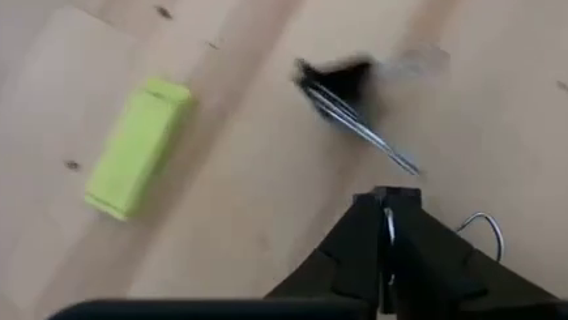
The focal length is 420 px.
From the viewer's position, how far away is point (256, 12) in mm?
156

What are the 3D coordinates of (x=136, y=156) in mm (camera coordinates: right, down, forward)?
(-50, -2, 153)

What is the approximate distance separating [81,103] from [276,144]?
0.266ft

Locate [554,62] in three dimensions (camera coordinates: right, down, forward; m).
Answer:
(0.084, -0.030, 0.120)

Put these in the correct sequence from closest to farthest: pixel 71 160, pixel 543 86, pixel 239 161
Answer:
pixel 543 86, pixel 239 161, pixel 71 160

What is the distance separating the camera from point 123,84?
167mm

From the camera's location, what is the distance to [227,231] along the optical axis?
0.14 m

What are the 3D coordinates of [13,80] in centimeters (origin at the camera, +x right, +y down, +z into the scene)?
(-10.9, -3.3, 18.4)

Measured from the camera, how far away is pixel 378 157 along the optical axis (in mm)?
132

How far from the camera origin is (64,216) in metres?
0.16

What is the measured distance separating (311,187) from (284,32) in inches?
2.25

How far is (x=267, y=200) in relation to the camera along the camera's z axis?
0.461 feet

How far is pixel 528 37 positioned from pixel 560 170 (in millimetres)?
44

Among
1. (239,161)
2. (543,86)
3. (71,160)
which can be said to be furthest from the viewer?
(71,160)

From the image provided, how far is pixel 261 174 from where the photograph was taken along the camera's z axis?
143 millimetres

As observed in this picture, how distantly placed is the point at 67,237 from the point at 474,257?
14.3cm

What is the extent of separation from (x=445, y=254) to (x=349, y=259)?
0.054ft

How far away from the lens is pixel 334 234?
3.21 inches

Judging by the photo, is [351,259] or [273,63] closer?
[351,259]

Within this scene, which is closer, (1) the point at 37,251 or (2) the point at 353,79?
(2) the point at 353,79

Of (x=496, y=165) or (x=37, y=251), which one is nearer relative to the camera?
(x=496, y=165)

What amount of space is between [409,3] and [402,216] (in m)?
0.09

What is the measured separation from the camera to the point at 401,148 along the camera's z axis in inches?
5.13
